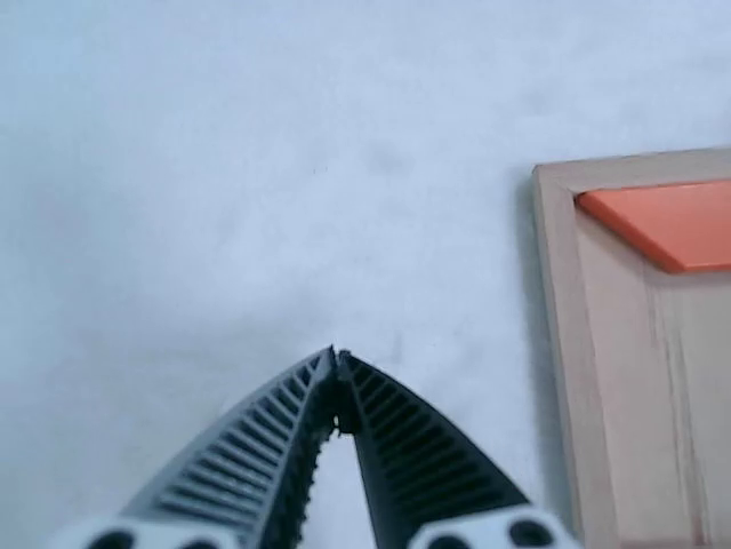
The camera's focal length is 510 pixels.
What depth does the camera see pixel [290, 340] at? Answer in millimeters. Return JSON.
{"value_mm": 155}
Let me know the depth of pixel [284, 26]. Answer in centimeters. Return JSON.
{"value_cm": 17.0}
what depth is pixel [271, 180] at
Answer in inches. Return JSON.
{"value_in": 6.4}
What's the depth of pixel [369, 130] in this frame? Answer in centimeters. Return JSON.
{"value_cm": 16.3}
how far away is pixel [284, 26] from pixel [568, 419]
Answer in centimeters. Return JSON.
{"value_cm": 14.9}
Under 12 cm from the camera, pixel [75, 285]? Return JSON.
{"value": false}
